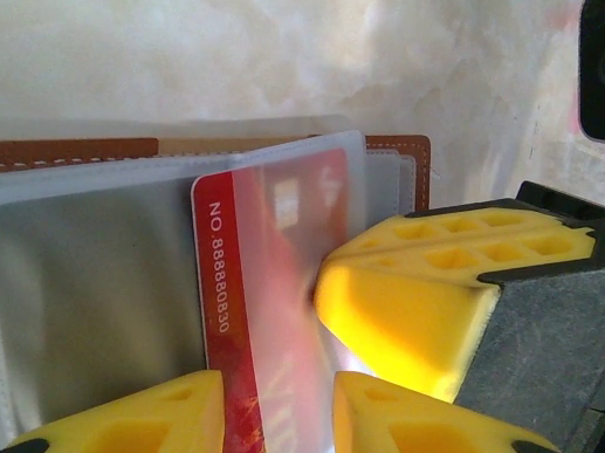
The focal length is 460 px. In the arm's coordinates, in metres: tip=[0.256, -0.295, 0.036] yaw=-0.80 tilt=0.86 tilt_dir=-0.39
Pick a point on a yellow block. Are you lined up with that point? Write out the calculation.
Yellow block: pixel (411, 315)
Going straight down, the gripper lands at: (239, 374)
Error right in the image ≈ 0.025 m
Error up in the image ≈ 0.015 m
Image right, in the arm's axes = (cos(yaw), sin(yaw)) = (cos(-0.80), sin(-0.80)) = (0.697, -0.717)
Image up, in the arm's axes = (-sin(yaw), cos(yaw)) = (0.717, 0.697)
Move = error right × image right + error up × image up = 0.025 × (0.697, -0.717) + 0.015 × (0.717, 0.697) = (0.028, -0.007) m
Target = tip + move = (0.256, -0.295) + (0.028, -0.007) = (0.284, -0.302) m
Distance to move = √(0.028² + (-0.007)²) = 0.029 m
Lined up (within 0.02 m)? 0.029 ≥ 0.02, so no
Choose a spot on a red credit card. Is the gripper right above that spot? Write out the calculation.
Red credit card: pixel (259, 327)
Going straight down, the gripper lands at: (239, 374)
Error right in the image ≈ 0.006 m
Error up in the image ≈ 0.009 m
Image right, in the arm's axes = (cos(yaw), sin(yaw)) = (cos(-0.80), sin(-0.80)) = (0.697, -0.717)
Image up, in the arm's axes = (-sin(yaw), cos(yaw)) = (0.717, 0.697)
Move = error right × image right + error up × image up = 0.006 × (0.697, -0.717) + 0.009 × (0.717, 0.697) = (0.011, 0.002) m
Target = tip + move = (0.256, -0.295) + (0.011, 0.002) = (0.267, -0.293) m
Distance to move = √(0.011² + 0.002²) = 0.011 m
Lined up (within 0.02 m)? 0.011 < 0.02, so yes
